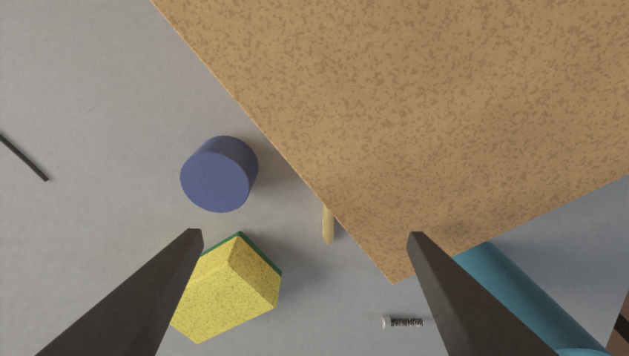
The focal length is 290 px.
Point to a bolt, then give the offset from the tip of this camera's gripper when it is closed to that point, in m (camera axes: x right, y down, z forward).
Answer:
(400, 322), offset (0.095, 0.122, 0.163)

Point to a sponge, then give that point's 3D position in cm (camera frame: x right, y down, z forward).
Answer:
[227,289], at (-7.1, 9.1, 23.5)

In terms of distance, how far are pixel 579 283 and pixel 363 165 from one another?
300 mm

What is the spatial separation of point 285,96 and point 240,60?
0.071 ft

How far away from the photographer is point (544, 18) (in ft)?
0.337

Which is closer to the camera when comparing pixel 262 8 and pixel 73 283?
pixel 262 8

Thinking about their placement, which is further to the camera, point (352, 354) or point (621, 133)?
point (352, 354)

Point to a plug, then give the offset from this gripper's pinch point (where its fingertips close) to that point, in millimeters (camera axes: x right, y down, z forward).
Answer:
(328,225), offset (16, 11, 104)

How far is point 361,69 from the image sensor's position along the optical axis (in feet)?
0.367

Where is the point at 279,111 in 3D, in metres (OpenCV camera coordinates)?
(-0.015, -0.028, 0.120)

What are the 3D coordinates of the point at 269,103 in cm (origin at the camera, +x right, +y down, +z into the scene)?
(-1.9, -3.1, 11.9)

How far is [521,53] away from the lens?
0.355 ft

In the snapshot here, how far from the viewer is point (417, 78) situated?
0.371 ft

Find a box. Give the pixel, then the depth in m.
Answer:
[427,106], 0.118 m

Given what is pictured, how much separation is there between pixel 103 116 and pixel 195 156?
86mm

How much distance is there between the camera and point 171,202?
0.805 feet

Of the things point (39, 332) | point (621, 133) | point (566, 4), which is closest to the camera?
point (566, 4)

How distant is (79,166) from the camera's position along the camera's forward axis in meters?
0.231

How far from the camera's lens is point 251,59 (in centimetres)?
11.1

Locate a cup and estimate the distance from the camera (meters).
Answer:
(528, 301), 0.192 meters

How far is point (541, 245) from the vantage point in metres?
0.259

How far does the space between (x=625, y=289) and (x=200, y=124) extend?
0.425m

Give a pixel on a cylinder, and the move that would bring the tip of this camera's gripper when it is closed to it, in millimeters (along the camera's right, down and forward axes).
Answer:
(219, 174), offset (-60, -31, 57)
